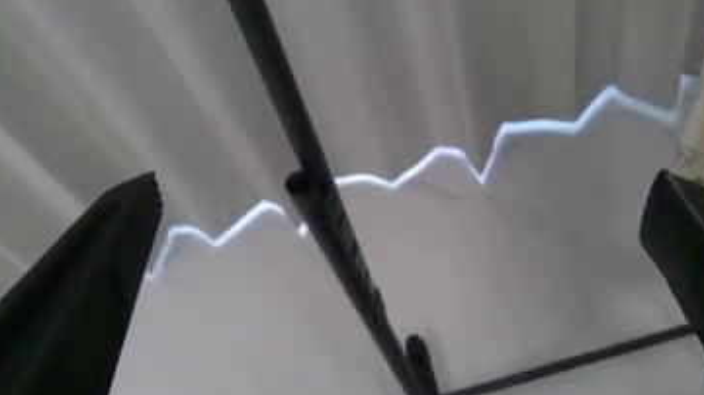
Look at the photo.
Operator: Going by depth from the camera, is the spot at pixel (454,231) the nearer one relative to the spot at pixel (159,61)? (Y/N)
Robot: N
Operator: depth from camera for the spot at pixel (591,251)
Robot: About 120.0 cm
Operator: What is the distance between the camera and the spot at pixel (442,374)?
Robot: About 112.9 cm
